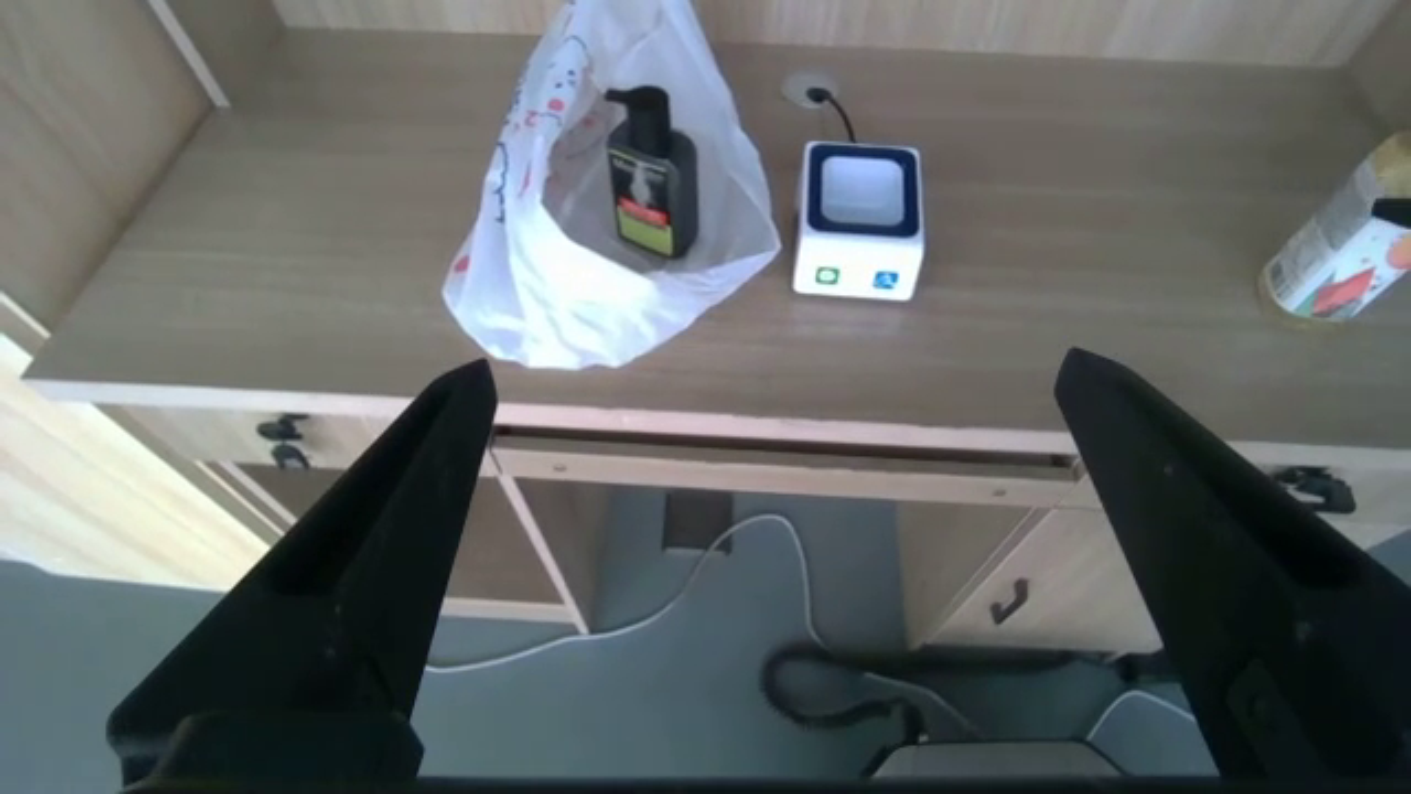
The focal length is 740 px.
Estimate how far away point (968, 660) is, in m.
1.11
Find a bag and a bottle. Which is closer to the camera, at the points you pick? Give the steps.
Bag: at (565, 298), depth ≈ 47.1 cm
Bottle: at (649, 146), depth ≈ 52.2 cm
Comparison: 47.1 < 52.2
Closer to the camera: bag
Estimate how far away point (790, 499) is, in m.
1.26
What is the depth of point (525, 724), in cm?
105.6
